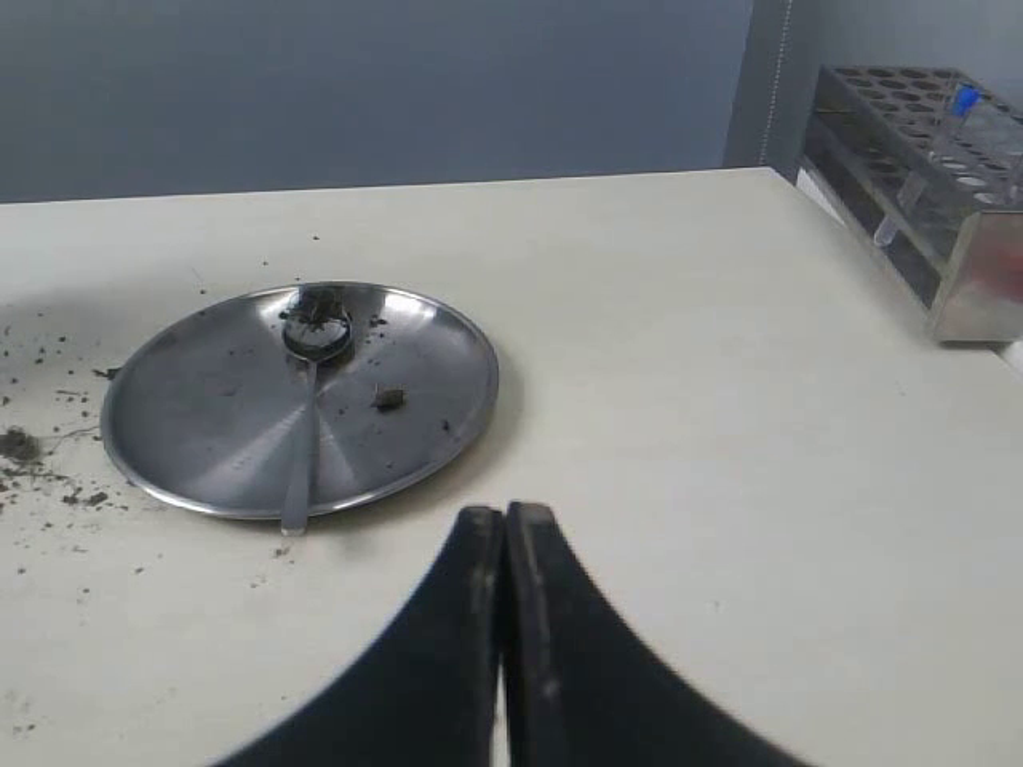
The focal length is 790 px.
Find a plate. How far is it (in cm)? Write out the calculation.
Position in the image: (208, 430)
Opposite edges: (122, 471), (480, 329)
Size in the image = sqrt((480 - 122)^2 + (471 - 329)^2) = 385 px
Real size: about 20.0 cm
Distance from the camera = focal length * real size / size in the image = 790 * 20.0 / 385 = 41.0 cm
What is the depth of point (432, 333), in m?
0.47
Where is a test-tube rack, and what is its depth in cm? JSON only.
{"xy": [927, 176], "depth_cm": 48.9}
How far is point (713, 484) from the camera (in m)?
0.39
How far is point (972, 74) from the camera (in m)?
0.66
